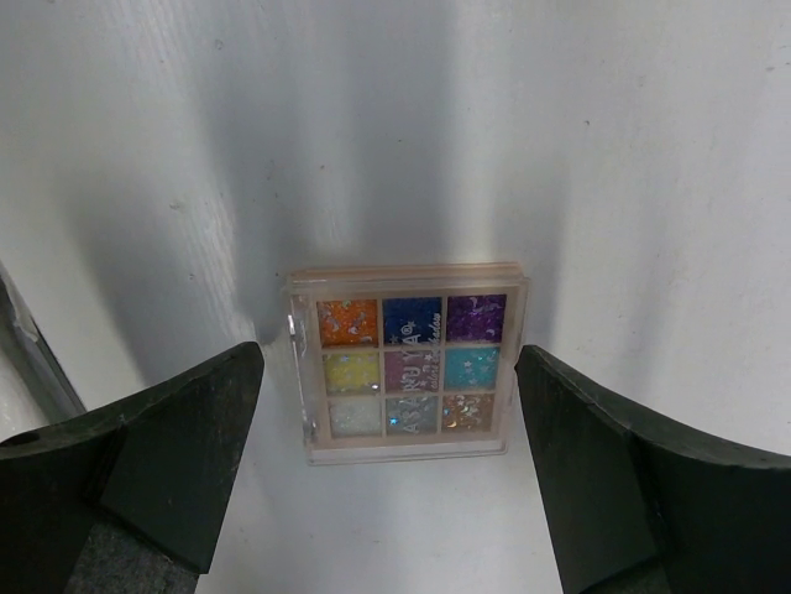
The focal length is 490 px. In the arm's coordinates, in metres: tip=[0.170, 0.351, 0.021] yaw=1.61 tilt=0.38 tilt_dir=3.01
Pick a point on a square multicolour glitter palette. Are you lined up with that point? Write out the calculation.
Square multicolour glitter palette: pixel (403, 361)
Spot straight below the gripper: (386, 344)
Gap right in the image ≈ 0.006 m
Gap up in the image ≈ -0.008 m
Image right, in the arm's axes = (cos(yaw), sin(yaw)) = (cos(1.61), sin(1.61)) = (-0.039, 0.999)
Image up, in the arm's axes = (-sin(yaw), cos(yaw)) = (-0.999, -0.039)
Move = gap right × image right + gap up × image up = 0.006 × (-0.039, 0.999) + (-0.008) × (-0.999, -0.039) = (0.008, 0.006) m
Goal = tip + move = (0.170, 0.351) + (0.008, 0.006) = (0.178, 0.357) m
Length of the move = √(0.008² + 0.006²) = 0.010 m
Lined up (within 0.02 m)? 0.010 < 0.02, so yes
